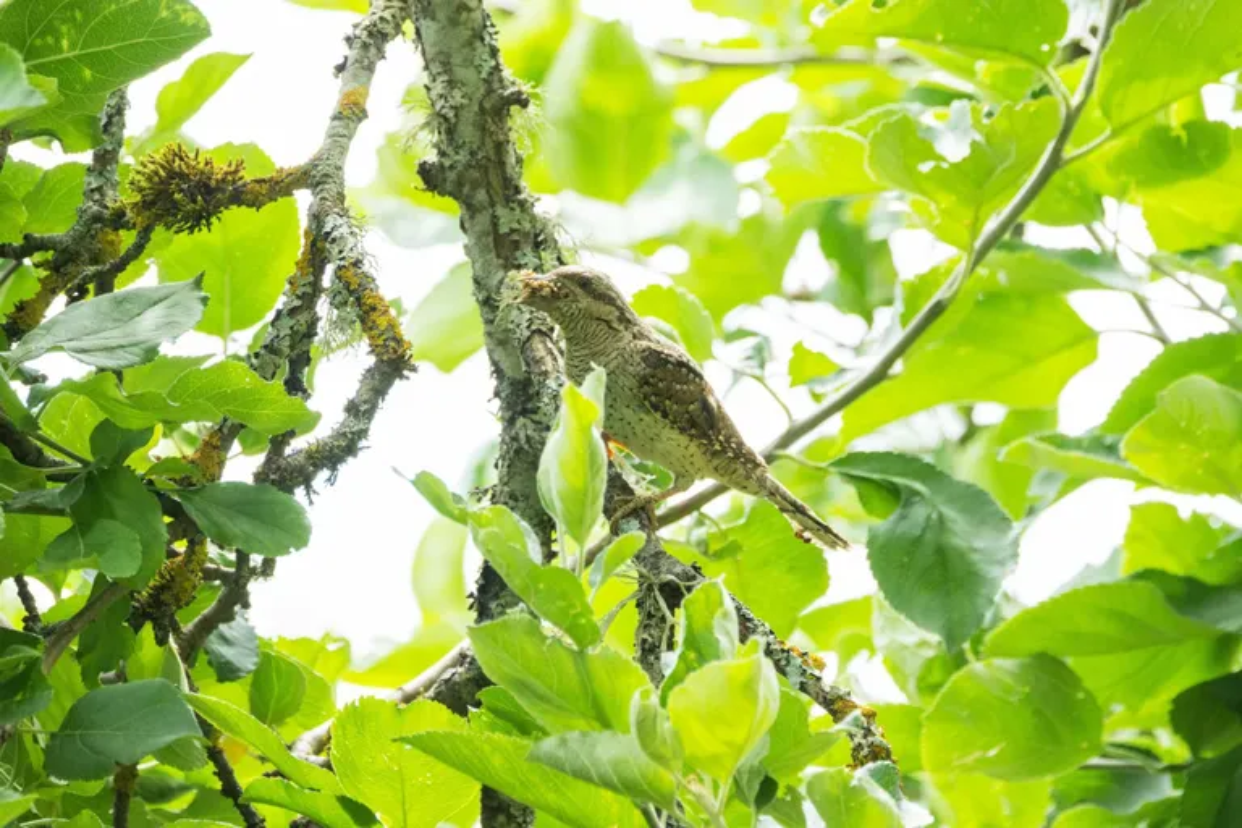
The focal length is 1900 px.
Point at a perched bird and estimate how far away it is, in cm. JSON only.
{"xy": [657, 395], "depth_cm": 77.0}
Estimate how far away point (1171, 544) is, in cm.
64.9
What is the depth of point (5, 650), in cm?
47.5
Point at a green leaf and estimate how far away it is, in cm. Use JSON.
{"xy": [980, 361], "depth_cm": 72.3}
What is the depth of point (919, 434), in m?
0.88
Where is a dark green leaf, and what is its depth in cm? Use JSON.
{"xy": [935, 544], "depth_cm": 60.7}
